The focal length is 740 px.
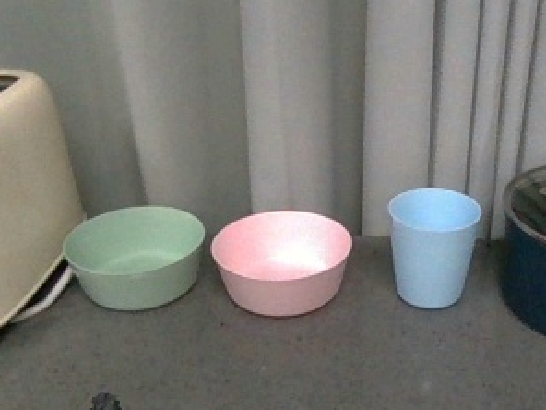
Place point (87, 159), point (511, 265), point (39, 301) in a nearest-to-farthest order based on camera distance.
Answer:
1. point (511, 265)
2. point (39, 301)
3. point (87, 159)

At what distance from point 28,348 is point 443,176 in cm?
37.7

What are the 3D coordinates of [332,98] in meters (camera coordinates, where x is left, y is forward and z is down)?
(-0.055, 0.671, -0.095)

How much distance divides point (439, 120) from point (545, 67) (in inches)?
3.86

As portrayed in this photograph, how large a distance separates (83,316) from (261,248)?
0.523 feet

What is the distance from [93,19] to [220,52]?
116 millimetres

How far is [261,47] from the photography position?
25.08 inches

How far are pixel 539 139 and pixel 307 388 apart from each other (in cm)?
30.8

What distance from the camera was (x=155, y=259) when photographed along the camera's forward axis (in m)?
0.675

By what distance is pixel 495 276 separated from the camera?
0.629 meters

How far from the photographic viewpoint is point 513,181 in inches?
23.66

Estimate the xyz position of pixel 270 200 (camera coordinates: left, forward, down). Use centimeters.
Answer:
(0.1, 70.7, -0.3)

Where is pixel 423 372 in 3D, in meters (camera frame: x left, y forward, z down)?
(-0.110, 0.522, 0.122)

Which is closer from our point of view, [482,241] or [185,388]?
[185,388]

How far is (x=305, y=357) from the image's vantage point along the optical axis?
0.546m

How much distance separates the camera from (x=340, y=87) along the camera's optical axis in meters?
0.674

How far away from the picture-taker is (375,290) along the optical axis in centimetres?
62.0

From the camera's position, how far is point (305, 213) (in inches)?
26.14

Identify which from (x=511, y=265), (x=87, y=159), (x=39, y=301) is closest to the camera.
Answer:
(x=511, y=265)

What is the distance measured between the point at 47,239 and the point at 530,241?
0.397m

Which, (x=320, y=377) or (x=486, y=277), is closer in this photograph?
(x=320, y=377)

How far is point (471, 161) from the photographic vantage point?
655mm

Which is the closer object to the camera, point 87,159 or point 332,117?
point 332,117
